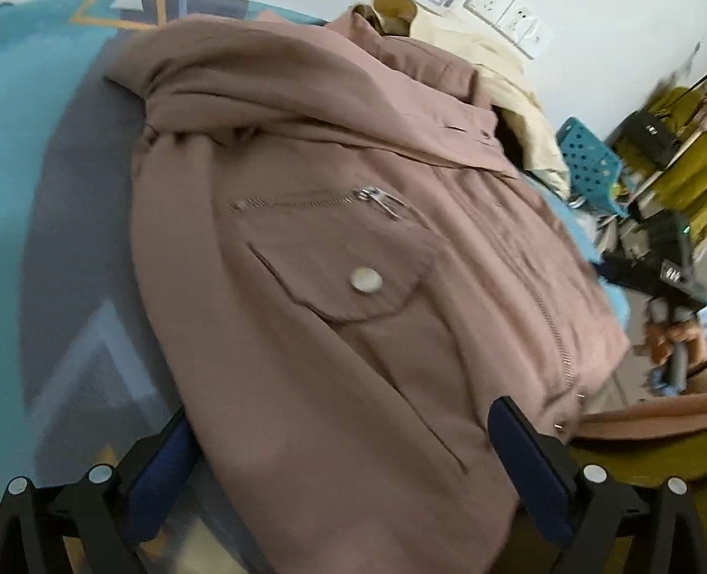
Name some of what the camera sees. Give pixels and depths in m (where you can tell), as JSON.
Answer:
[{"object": "blue stool", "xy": [591, 167], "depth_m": 0.781}, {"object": "rack", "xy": [682, 150]}, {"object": "blue patterned bedspread", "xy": [0, 235]}, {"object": "dusty pink jacket", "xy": [323, 235], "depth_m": 0.164}]

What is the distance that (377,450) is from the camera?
115mm

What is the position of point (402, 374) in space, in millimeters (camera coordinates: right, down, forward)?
(20, 36, 139)

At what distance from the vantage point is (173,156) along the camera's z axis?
5.87 inches

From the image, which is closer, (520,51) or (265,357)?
(265,357)

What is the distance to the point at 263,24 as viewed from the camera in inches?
6.82

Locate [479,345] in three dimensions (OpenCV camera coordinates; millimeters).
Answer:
(60, 27, 157)

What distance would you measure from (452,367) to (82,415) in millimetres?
151

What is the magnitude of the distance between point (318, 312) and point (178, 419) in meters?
0.068

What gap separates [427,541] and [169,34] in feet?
1.030

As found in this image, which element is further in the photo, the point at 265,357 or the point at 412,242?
the point at 412,242

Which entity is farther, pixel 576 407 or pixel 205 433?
pixel 576 407

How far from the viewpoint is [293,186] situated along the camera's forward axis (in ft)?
0.576

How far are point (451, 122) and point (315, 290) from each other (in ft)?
0.913

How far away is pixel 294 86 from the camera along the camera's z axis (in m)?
0.186

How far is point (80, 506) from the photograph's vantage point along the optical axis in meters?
0.045

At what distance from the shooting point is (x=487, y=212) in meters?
0.269

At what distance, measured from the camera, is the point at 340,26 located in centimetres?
34.3
